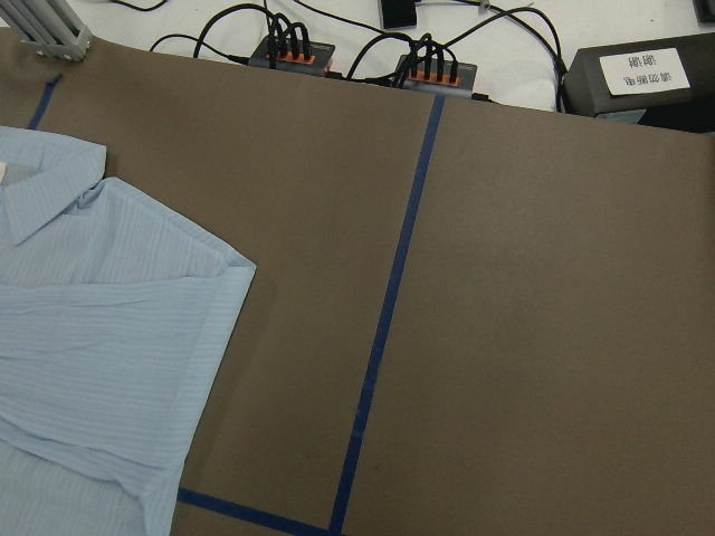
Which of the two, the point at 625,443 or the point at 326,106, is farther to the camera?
the point at 326,106

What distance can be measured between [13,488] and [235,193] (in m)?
0.304

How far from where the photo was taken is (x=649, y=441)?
391 millimetres

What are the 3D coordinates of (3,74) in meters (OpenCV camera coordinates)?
(-0.382, -0.207, 0.553)

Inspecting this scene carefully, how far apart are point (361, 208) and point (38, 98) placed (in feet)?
1.201

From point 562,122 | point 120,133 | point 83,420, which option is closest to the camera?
point 83,420

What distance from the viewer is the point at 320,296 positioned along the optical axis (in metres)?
0.449

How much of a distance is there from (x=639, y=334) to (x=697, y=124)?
272 millimetres

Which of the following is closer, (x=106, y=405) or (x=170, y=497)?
(x=170, y=497)

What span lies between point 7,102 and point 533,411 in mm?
598

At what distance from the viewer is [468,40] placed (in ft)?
2.097

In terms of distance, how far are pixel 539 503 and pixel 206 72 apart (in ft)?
1.636

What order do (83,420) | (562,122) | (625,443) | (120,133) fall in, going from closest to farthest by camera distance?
(625,443) < (83,420) < (562,122) < (120,133)

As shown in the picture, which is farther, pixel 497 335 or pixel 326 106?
pixel 326 106

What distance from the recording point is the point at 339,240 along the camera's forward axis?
463 millimetres

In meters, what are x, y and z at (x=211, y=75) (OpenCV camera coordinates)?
(-0.151, -0.196, 0.530)

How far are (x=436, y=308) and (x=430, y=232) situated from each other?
6.9 cm

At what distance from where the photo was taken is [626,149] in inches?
18.37

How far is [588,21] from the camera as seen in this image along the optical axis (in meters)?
0.634

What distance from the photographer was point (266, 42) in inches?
24.57

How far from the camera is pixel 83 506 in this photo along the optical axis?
16.03 inches

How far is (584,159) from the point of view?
18.39 inches

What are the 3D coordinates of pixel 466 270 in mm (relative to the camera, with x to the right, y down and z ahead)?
(93, 4, 445)
